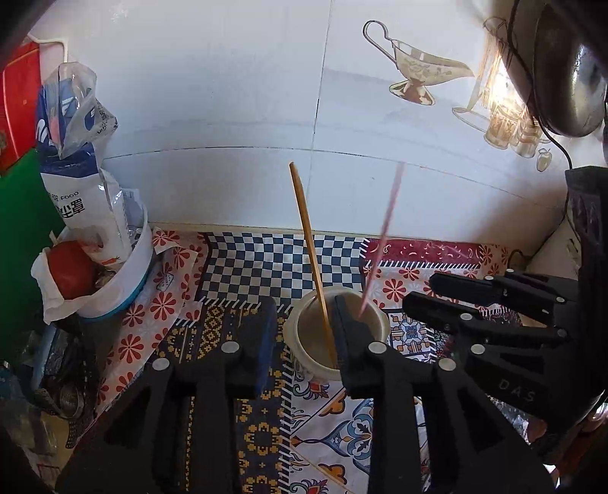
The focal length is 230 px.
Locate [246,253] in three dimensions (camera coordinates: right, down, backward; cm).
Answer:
(-9.0, 1.3, -35.5)

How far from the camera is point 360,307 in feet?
0.720

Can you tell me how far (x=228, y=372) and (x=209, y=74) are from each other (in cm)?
25.2

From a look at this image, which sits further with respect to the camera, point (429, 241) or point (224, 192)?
point (429, 241)

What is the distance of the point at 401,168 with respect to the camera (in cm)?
26.2

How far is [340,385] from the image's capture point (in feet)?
0.794

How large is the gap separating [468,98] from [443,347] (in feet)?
1.098

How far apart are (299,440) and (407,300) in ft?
0.659

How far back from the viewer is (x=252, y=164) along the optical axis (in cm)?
26.3

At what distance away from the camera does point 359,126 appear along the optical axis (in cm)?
22.6

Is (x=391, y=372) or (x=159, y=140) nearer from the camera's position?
(x=391, y=372)

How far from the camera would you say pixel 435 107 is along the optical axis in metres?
0.197

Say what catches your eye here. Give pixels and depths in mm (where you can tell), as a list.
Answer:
- cup (304, 355): 180 mm
- yellow chopstick (311, 250)
- patterned desk (351, 434): 199 mm

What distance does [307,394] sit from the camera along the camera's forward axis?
0.763 feet

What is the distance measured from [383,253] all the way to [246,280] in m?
0.215

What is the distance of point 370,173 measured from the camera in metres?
0.271

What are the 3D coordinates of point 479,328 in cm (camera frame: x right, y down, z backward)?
(9.0, 4.3, -8.9)

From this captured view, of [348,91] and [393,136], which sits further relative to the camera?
[393,136]
